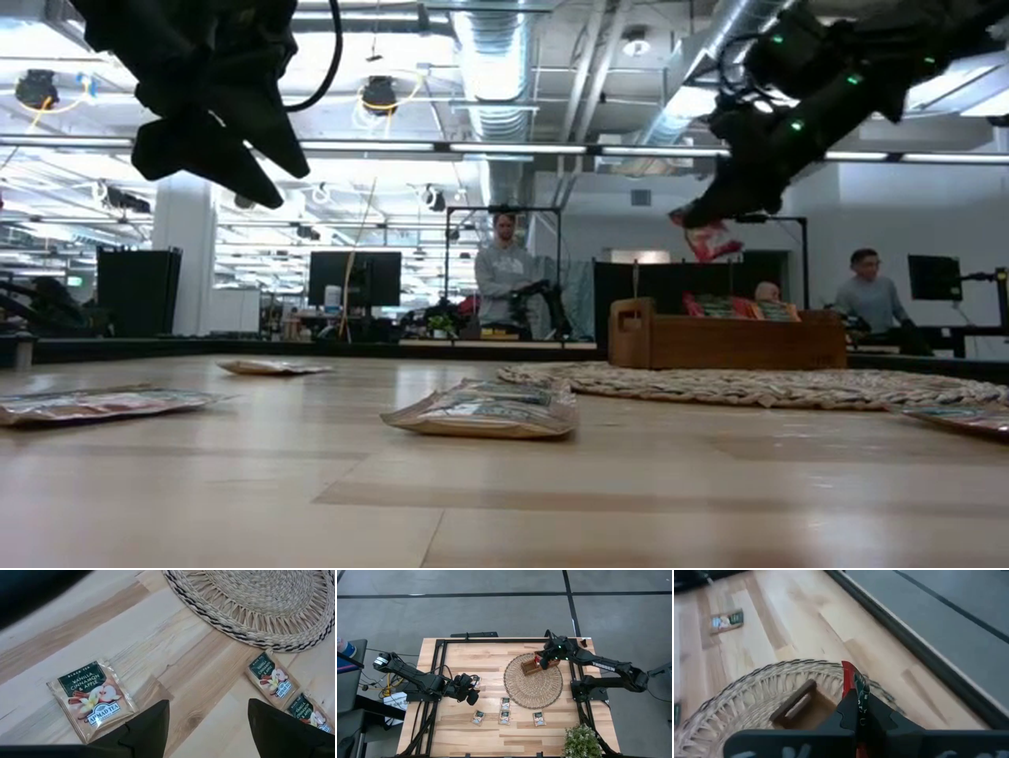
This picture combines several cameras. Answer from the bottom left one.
1. Which way, and how far, should the hand shift sideways to be centered on the pale sachet @ <92, 698> (inches)? Number only. Use signs: + is right.
-4.7
2. Looking down the gripper's axis, how far ahead of the tips is the pale sachet @ <92, 698> (inches)? Number only.
3.6
